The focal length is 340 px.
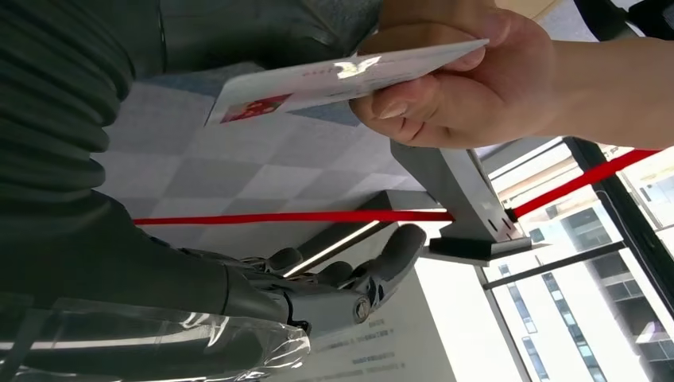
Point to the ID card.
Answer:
[333,76]

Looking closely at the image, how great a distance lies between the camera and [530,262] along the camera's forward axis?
134.46 inches

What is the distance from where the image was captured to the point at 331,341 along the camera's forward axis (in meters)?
4.029

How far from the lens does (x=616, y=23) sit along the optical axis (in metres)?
0.747

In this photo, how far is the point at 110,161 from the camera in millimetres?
1811
